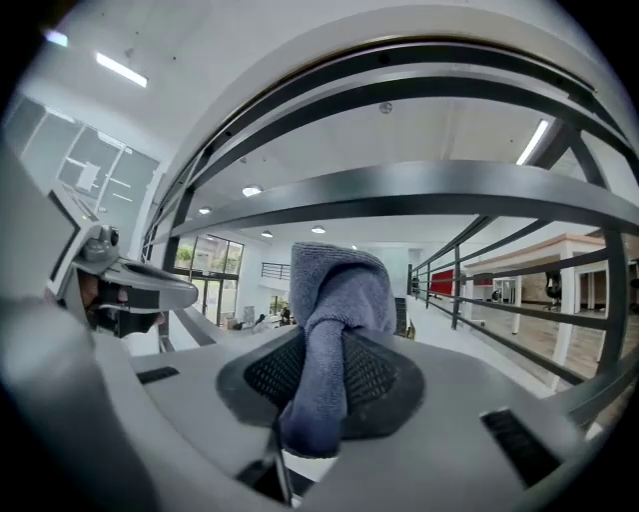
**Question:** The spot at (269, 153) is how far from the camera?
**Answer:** 3819 millimetres

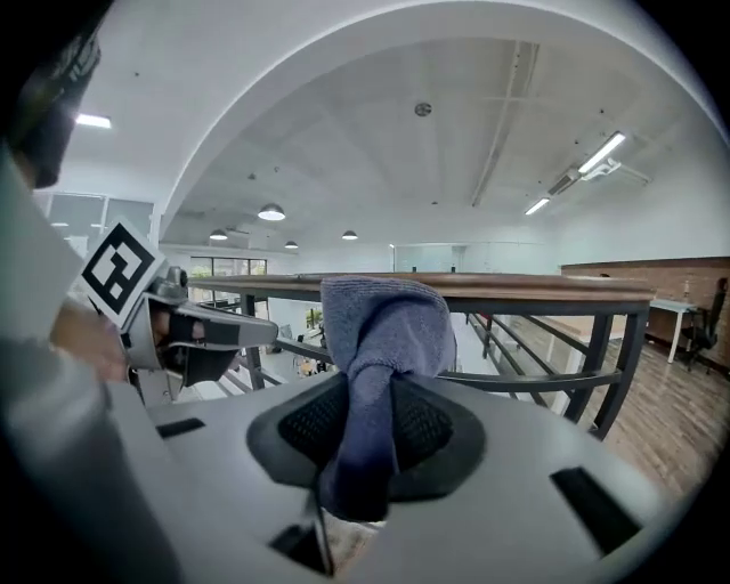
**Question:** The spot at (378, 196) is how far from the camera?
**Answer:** 5603 millimetres

